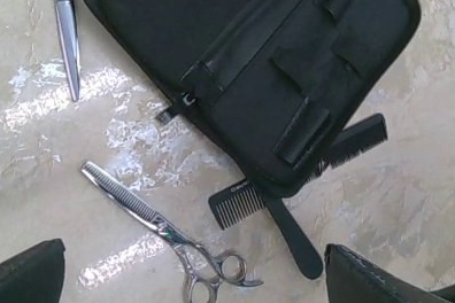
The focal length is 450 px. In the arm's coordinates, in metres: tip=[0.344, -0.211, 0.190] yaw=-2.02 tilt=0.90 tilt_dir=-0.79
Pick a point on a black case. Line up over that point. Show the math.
Black case: at (254, 6)
Spot straight below the gripper: (105, 208)
Gap right in the picture ≈ 0.107 m
Gap up in the picture ≈ 0.149 m
Picture right, in the arm's axes = (cos(yaw), sin(yaw)) = (cos(-2.02), sin(-2.02)) = (-0.434, -0.901)
Picture up, in the arm's axes = (-sin(yaw), cos(yaw)) = (0.901, -0.434)
Move = gap right · picture right + gap up · picture up = 0.107 · (-0.434, -0.901) + 0.149 · (0.901, -0.434) = (0.088, -0.161) m
Goal = tip + move = (0.344, -0.211) + (0.088, -0.161) = (0.432, -0.372) m
Distance to move = √(0.088² + (-0.161)²) = 0.183 m
Already lined up (within 0.02 m)? 0.183 ≥ 0.02, so no
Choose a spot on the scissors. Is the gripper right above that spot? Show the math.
Scissors: at (183, 246)
Spot straight below the gripper: (105, 208)
Gap right in the picture ≈ 0.057 m
Gap up in the picture ≈ -0.030 m
Picture right, in the arm's axes = (cos(yaw), sin(yaw)) = (cos(-2.02), sin(-2.02)) = (-0.434, -0.901)
Picture up, in the arm's axes = (-sin(yaw), cos(yaw)) = (0.901, -0.434)
Move = gap right · picture right + gap up · picture up = 0.057 · (-0.434, -0.901) + (-0.030) · (0.901, -0.434) = (-0.052, -0.038) m
Goal = tip + move = (0.344, -0.211) + (-0.052, -0.038) = (0.292, -0.249) m
Distance to move = √((-0.052)² + (-0.038)²) = 0.064 m
Lined up (within 0.02 m)? 0.064 ≥ 0.02, so no
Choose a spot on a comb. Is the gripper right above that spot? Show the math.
Comb: at (239, 201)
Spot straight below the gripper: (105, 208)
Gap right in the picture ≈ 0.103 m
Gap up in the picture ≈ 0.002 m
Picture right, in the arm's axes = (cos(yaw), sin(yaw)) = (cos(-2.02), sin(-2.02)) = (-0.434, -0.901)
Picture up, in the arm's axes = (-sin(yaw), cos(yaw)) = (0.901, -0.434)
Move = gap right · picture right + gap up · picture up = 0.103 · (-0.434, -0.901) + 0.002 · (0.901, -0.434) = (-0.043, -0.094) m
Goal = tip + move = (0.344, -0.211) + (-0.043, -0.094) = (0.301, -0.305) m
Distance to move = √((-0.043)² + (-0.094)²) = 0.103 m
Lined up (within 0.02 m)? 0.103 ≥ 0.02, so no
